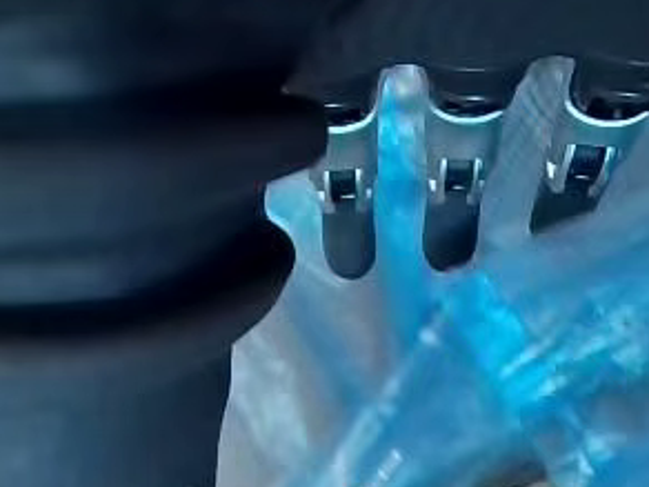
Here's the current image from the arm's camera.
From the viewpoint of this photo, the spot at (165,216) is 5.6 centimeters away.
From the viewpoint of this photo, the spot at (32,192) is 5.1 centimeters away.
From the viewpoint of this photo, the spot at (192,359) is 6.1 centimeters away.
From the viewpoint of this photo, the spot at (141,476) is 6.3 centimeters away.
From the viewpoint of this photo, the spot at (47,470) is 5.9 centimeters away.
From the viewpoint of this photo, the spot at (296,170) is 6.5 centimeters away.
